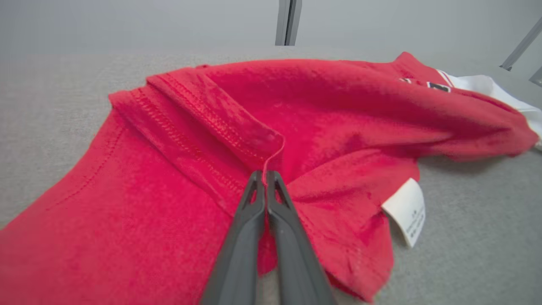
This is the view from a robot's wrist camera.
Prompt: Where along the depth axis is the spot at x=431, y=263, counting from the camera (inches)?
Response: 4.5

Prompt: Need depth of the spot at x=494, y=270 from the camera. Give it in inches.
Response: 4.6

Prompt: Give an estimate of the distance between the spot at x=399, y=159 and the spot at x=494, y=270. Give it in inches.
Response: 3.4

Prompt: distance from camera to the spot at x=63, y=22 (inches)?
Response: 17.0

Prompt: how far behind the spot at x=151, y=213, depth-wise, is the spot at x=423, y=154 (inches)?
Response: 1.7

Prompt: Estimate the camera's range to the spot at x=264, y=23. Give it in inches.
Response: 21.7

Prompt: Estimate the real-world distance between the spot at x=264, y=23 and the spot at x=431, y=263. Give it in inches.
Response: 24.5

